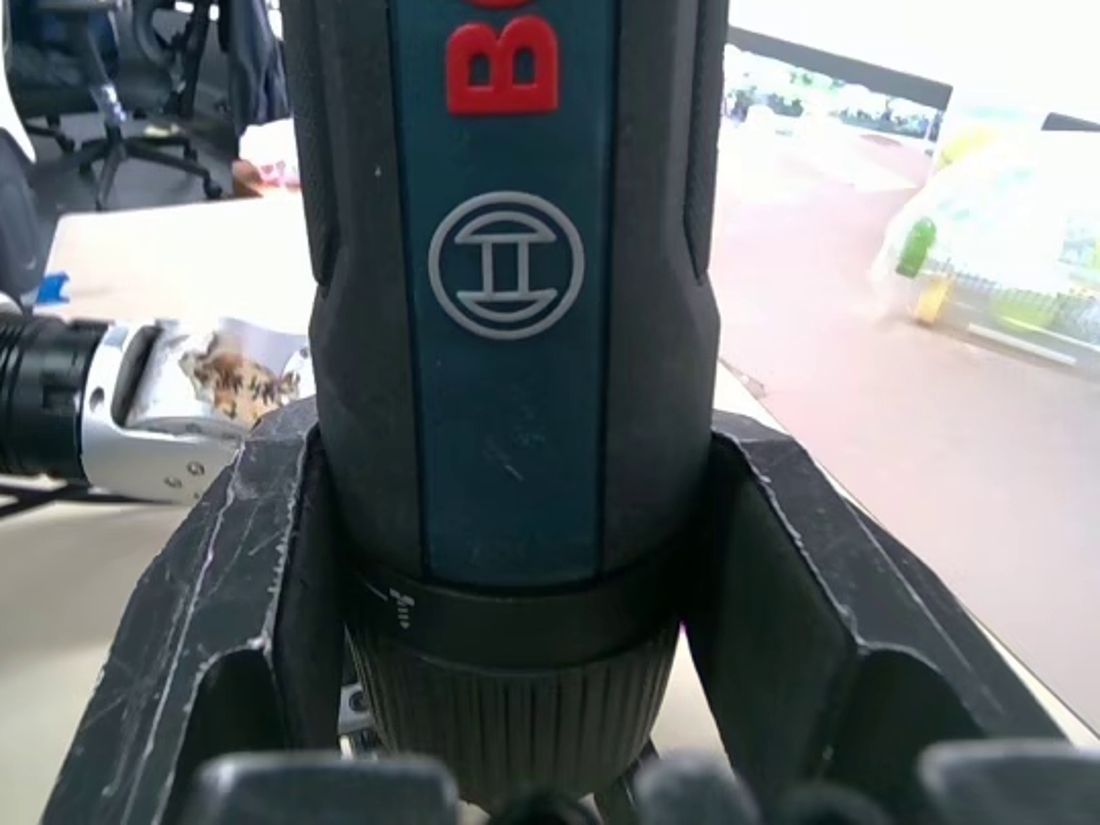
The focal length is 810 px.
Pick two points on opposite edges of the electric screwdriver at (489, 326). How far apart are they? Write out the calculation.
True size ≈ 3.4 cm
Opposite edges: (313, 326), (717, 326)
Size in the image = 717 - 313 = 404 px
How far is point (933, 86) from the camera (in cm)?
79.1
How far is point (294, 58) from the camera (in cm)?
6.3
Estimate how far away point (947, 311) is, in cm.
49.6
